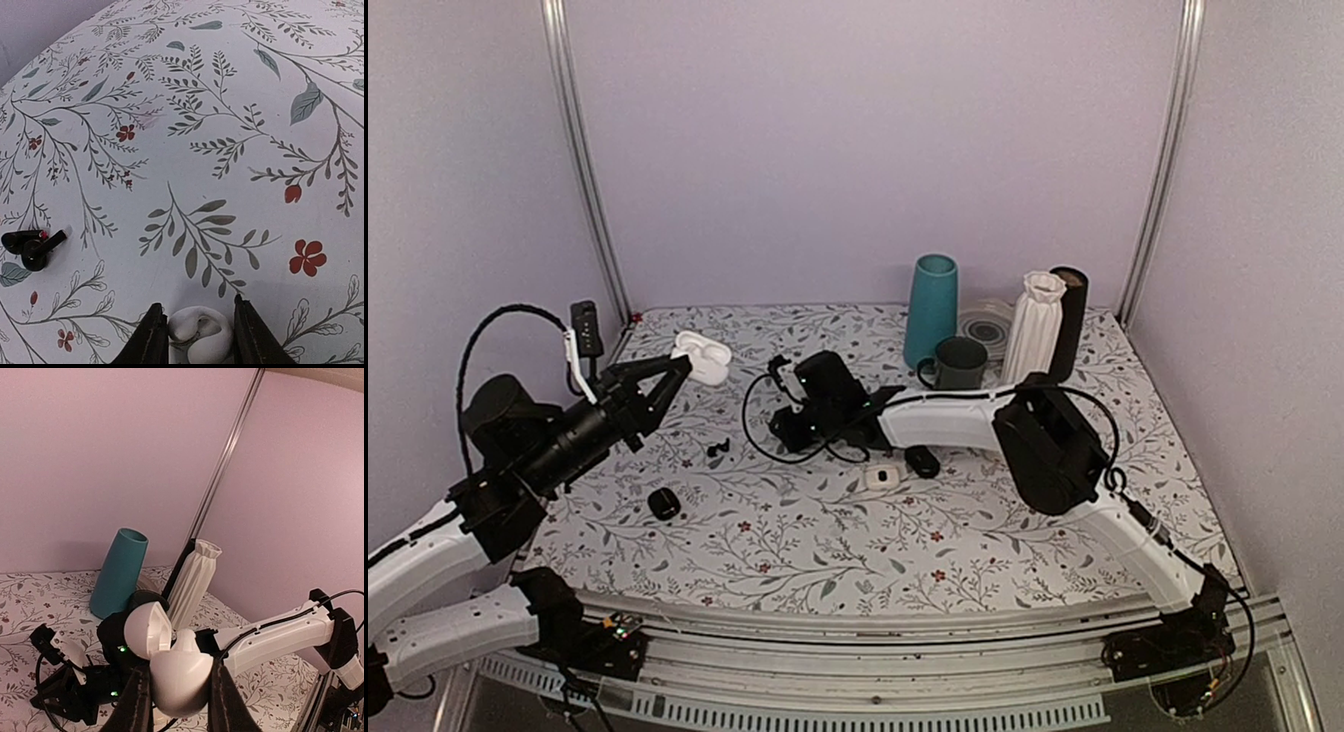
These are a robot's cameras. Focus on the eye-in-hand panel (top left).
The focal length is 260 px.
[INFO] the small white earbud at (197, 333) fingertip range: 1 cm
